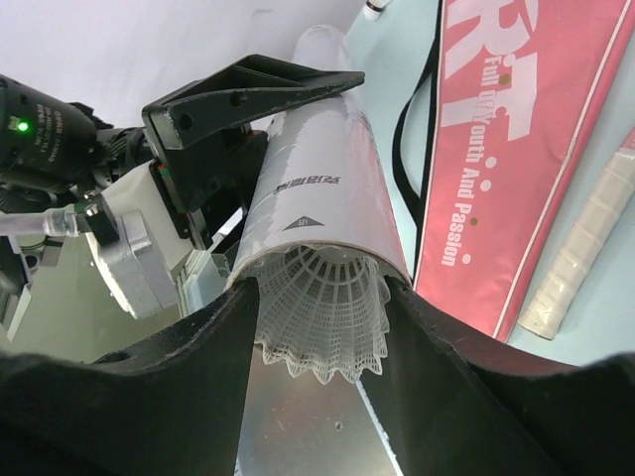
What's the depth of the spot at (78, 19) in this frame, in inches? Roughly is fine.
That's 21in.
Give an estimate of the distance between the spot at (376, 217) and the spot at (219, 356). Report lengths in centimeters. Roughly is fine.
The distance is about 8cm.
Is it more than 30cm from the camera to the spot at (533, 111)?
yep
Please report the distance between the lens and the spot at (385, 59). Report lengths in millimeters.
Approximately 549mm.
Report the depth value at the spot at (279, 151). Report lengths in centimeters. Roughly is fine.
Depth: 19cm.
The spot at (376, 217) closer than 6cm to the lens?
nope
